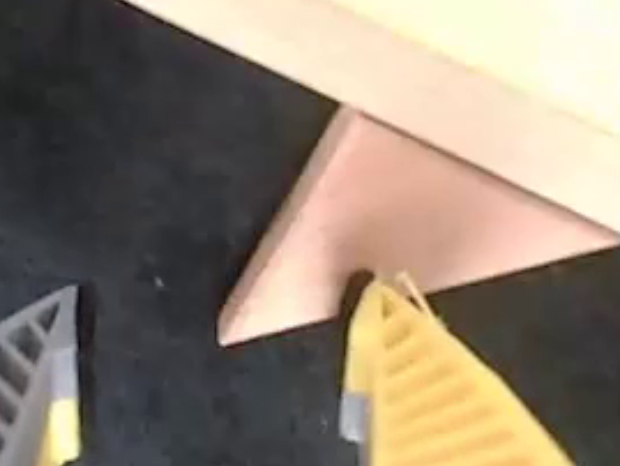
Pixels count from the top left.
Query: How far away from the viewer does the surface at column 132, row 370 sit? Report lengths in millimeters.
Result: 137mm
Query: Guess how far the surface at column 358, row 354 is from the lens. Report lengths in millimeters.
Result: 118mm
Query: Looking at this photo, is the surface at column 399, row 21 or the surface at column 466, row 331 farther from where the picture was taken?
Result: the surface at column 466, row 331
